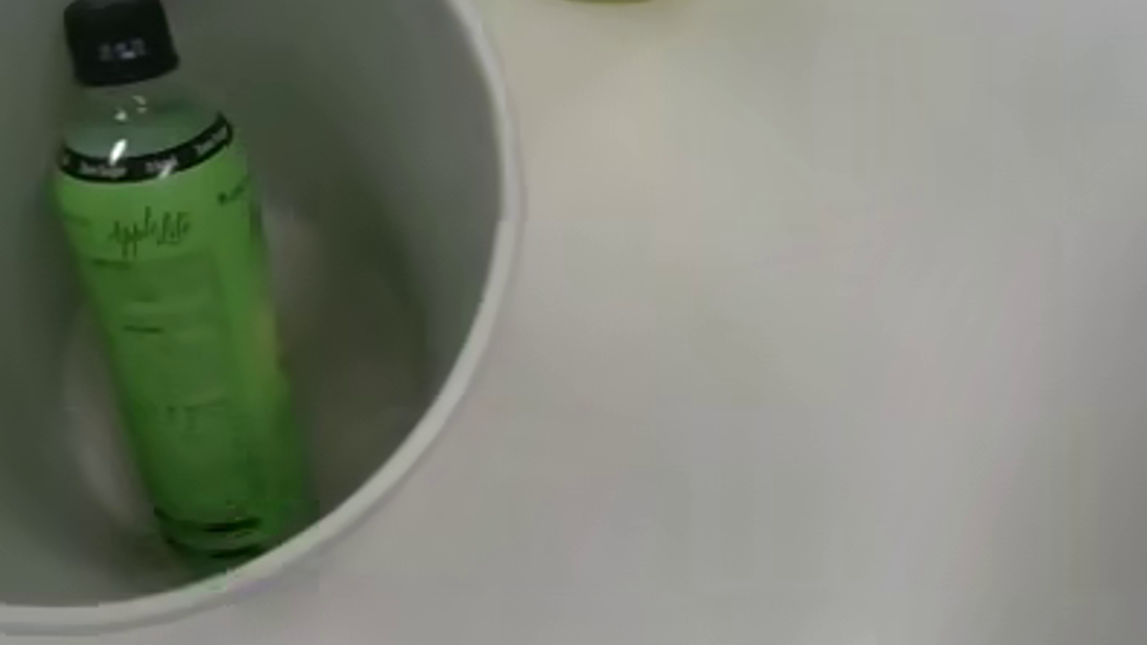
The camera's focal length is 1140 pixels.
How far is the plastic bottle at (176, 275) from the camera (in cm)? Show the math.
True size ≈ 5.9 cm
Opposite edges: (88, 300), (264, 251)
Size in pixels = √((264 - 88)² + (300 - 251)²) = 183 px
Depth = focal length · true size / size in pixels = 1140 · 5.9 / 183 = 36.8 cm
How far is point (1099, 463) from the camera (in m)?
0.489
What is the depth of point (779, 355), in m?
0.495
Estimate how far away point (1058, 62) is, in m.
0.528
